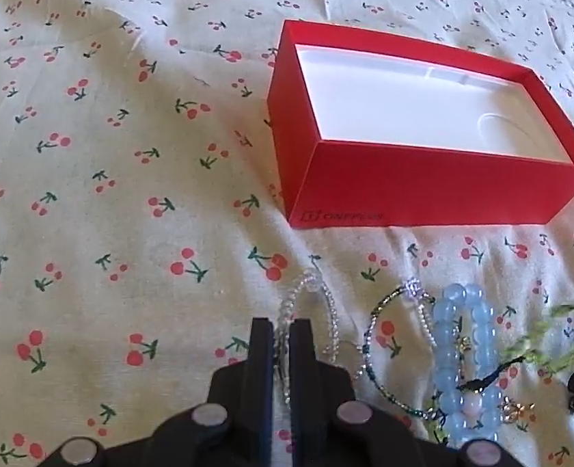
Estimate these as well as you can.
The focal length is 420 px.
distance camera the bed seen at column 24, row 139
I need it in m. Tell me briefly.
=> About 0.192 meters.
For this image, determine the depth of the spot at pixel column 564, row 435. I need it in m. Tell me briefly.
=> 0.164 meters.
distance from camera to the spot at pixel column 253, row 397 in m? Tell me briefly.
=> Its depth is about 0.083 meters.
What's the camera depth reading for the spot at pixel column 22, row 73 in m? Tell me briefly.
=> It's about 0.214 meters away.
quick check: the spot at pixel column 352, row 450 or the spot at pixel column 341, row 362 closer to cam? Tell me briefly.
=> The spot at pixel column 352, row 450 is closer.
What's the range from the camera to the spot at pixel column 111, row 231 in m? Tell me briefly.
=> I'd say 0.175 meters.
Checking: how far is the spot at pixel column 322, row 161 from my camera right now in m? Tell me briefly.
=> Maybe 0.163 meters.
